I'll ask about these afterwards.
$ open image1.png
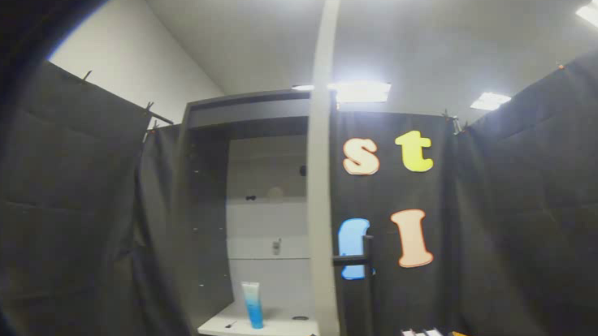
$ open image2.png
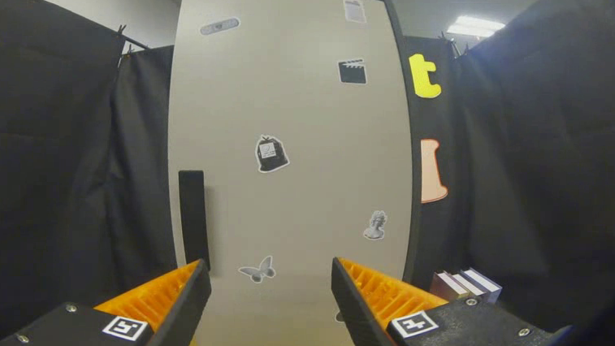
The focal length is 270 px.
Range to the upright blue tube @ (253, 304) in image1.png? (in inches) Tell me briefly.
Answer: Roughly 21.6 inches from the viewpoint.
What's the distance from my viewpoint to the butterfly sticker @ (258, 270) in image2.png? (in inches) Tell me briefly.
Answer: 12.2 inches from the camera.
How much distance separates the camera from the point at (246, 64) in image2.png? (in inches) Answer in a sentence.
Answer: That's 11.9 inches.
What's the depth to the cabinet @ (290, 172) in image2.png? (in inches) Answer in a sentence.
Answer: It's roughly 12.6 inches from the lens.
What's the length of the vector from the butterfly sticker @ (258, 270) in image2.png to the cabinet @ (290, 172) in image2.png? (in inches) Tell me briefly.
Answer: Looks like 5.8 inches.
